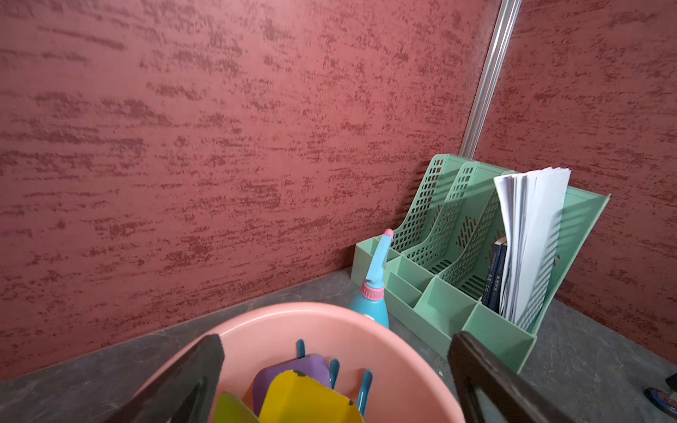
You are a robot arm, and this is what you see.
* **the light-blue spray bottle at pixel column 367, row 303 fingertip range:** 230 millimeters
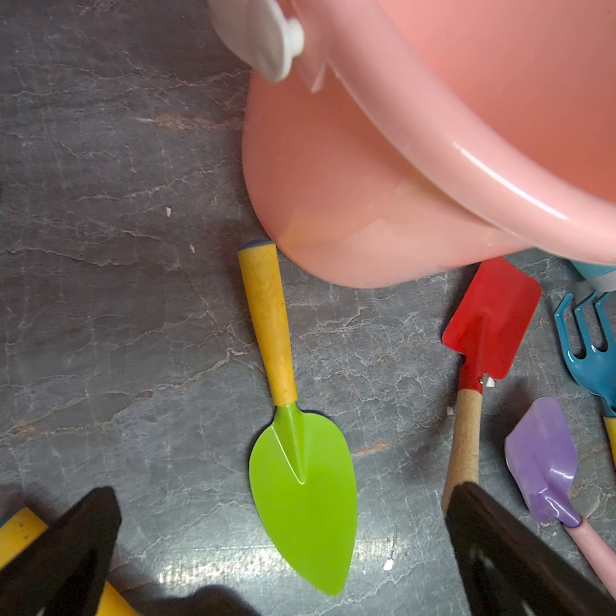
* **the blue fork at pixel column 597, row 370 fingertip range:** 374 millimeters
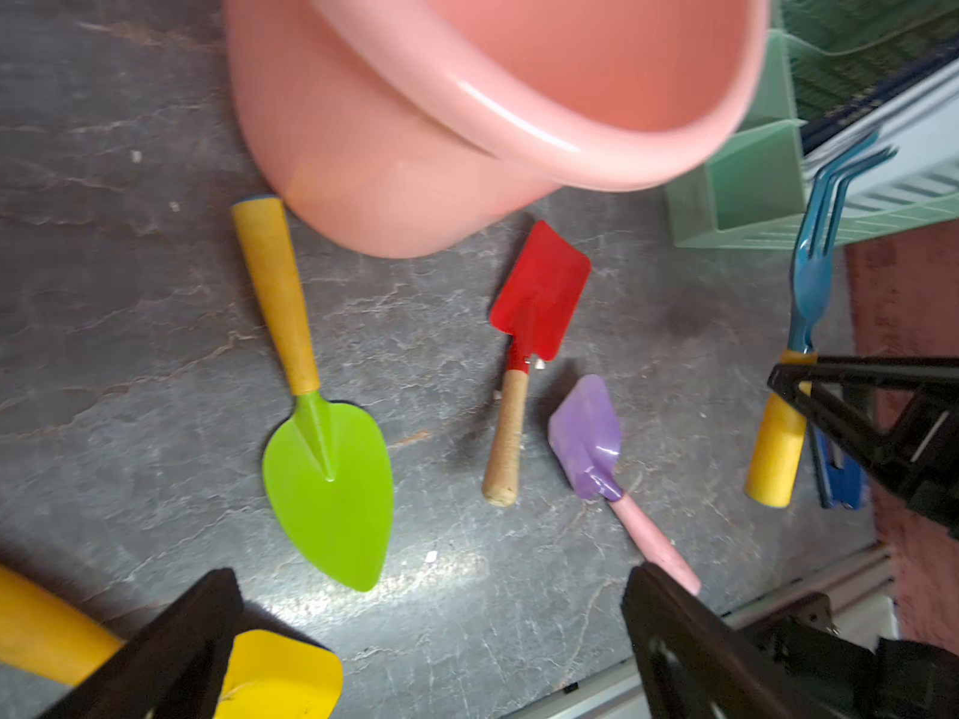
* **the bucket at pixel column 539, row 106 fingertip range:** 111 millimeters
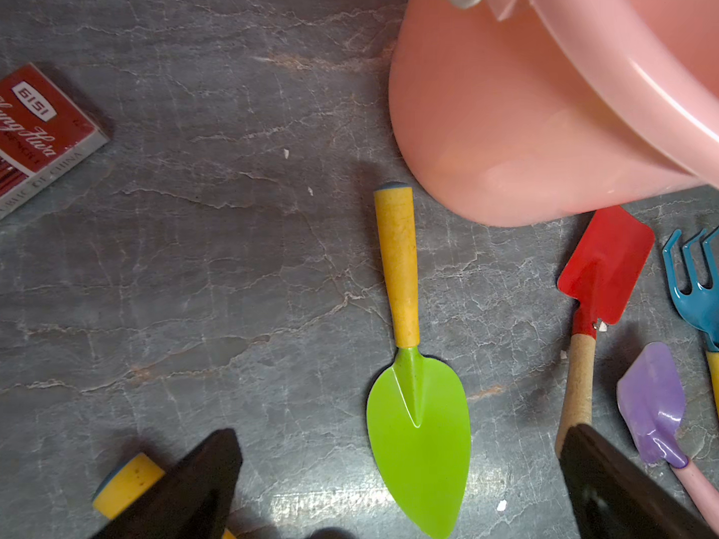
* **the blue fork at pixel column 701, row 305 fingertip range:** 376 millimeters
